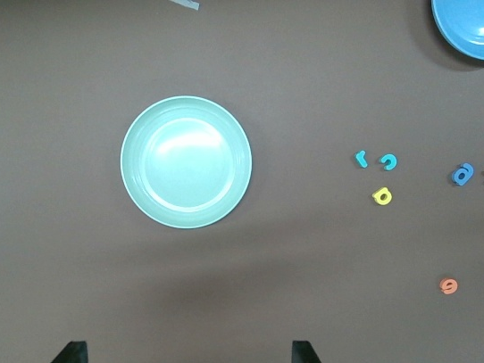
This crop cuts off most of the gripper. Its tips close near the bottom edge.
Query: Is the tool tip left of the green plate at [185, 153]? (yes/no)
Result: no
Query: How far is the green plate beyond where the jaws currently end, along the gripper axis? No need to be exact. Write numbers in words.
Result: thirty-eight centimetres
